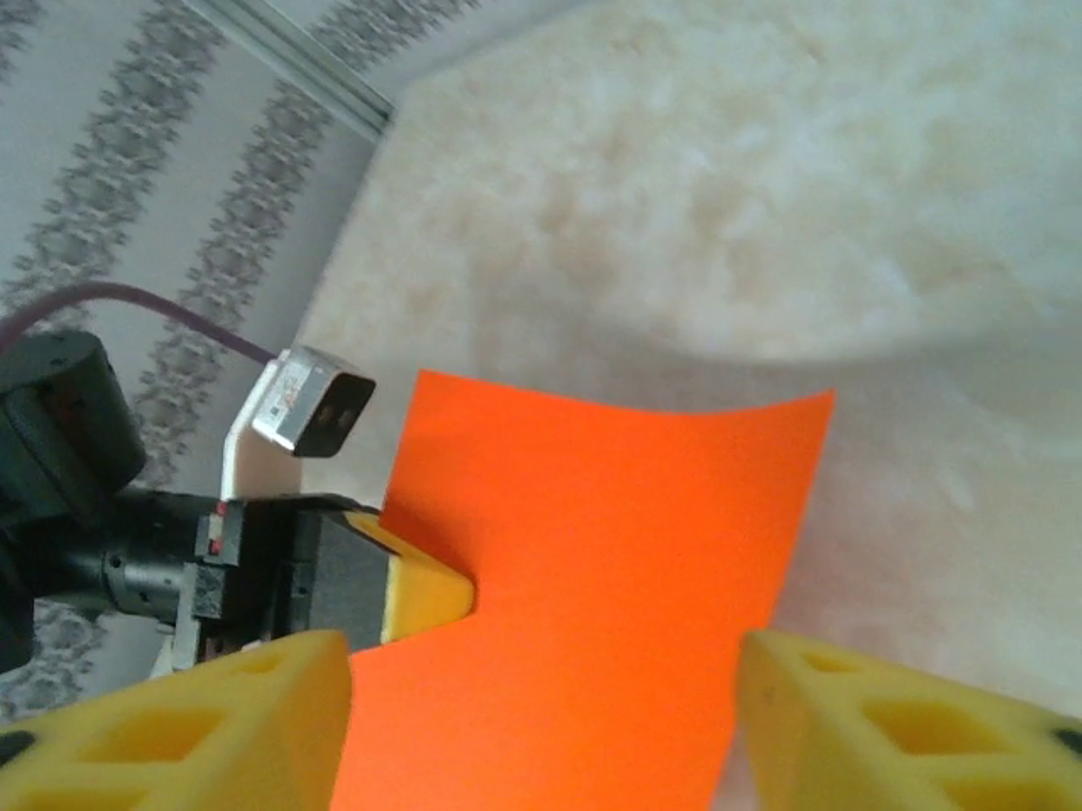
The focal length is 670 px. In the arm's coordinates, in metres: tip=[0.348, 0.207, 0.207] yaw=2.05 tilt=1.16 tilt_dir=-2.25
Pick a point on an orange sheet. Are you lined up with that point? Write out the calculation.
Orange sheet: pixel (621, 536)
Going straight down, the gripper lands at: (939, 743)
Offset right in the picture ~ -0.070 m
Offset up in the picture ~ 0.070 m
Picture right, in the arm's axes = (cos(yaw), sin(yaw)) = (cos(2.05), sin(2.05)) = (-0.461, 0.887)
Picture up, in the arm's axes = (-sin(yaw), cos(yaw)) = (-0.887, -0.461)
Move = offset right * picture right + offset up * picture up = -0.070 * (-0.461, 0.887) + 0.070 * (-0.887, -0.461) = (-0.030, -0.094) m
New position = tip + move = (0.348, 0.207) + (-0.030, -0.094) = (0.318, 0.113) m
Length of the move = sqrt((-0.030)**2 + (-0.094)**2) = 0.099 m
Lined up (within 0.02 m)? 0.099 >= 0.02, so no
